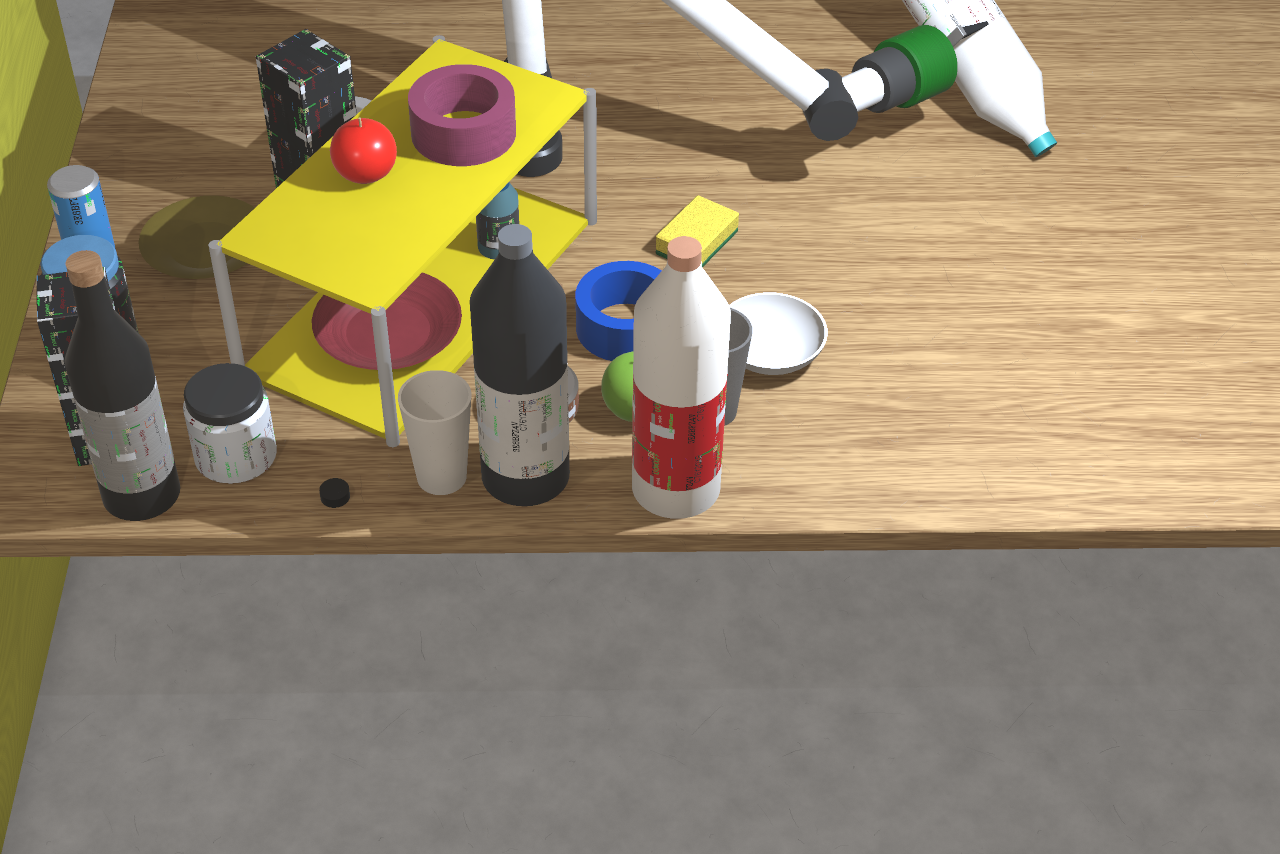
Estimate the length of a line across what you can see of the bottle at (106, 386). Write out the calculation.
Real size: about 7.4 cm
Edges: (73, 395), (154, 375)
Size in pixels = sqrt((154 - 73)^2 + (395 - 375)^2) = 83 px
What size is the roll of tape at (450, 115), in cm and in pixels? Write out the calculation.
Real size: about 10.7 cm
Edges: (409, 115), (515, 115)
Size in pixels = 515 - 409 = 106 px
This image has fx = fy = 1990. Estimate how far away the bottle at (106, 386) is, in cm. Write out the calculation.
Distance = focal length * real size / size in pixels = 1990 * 7.4 / 83 = 177.4 cm
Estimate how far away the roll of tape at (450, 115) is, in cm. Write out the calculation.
Distance = focal length * real size / size in pixels = 1990 * 10.7 / 106 = 200.9 cm
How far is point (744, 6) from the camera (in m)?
2.550
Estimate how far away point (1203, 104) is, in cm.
241.7
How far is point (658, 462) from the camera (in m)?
1.893
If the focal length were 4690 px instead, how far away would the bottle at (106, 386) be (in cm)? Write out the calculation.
Distance = focal length * real size / size in pixels = 4690 * 7.4 / 83 = 418.1 cm
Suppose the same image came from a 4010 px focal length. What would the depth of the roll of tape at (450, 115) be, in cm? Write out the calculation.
Distance = focal length * real size / size in pixels = 4010 * 10.7 / 106 = 404.8 cm
